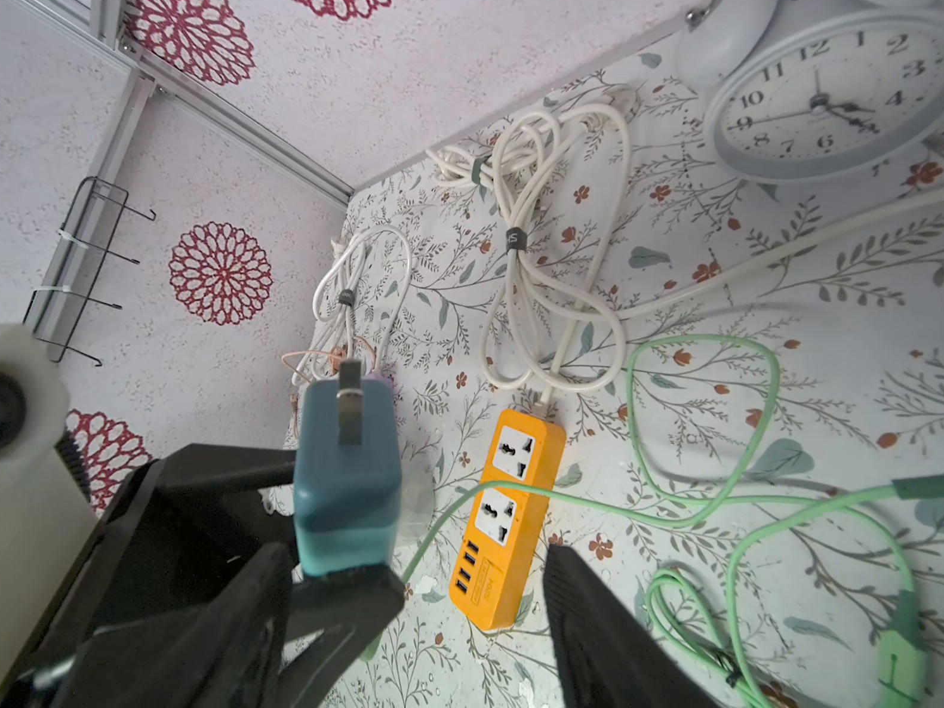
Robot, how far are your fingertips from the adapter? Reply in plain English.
The gap between the jaw tips and the adapter is about 259 mm.
